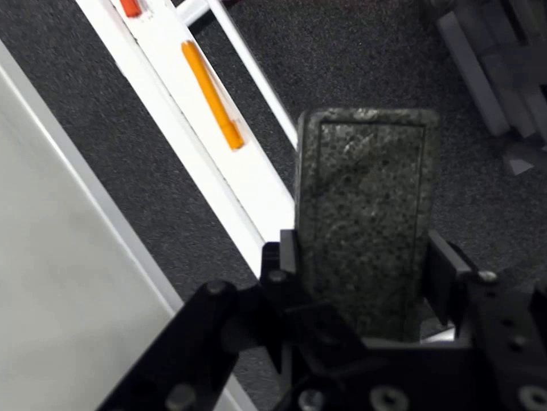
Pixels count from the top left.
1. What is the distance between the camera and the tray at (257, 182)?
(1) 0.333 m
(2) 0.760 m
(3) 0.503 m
3
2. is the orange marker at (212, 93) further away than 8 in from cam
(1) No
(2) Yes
2
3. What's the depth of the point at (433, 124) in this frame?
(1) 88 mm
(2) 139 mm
2
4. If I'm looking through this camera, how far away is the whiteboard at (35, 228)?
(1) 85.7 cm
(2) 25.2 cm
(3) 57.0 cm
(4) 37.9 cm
2
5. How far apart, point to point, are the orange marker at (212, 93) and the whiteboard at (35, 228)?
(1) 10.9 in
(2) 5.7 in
1
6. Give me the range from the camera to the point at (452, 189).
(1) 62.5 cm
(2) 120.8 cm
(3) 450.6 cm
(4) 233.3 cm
2
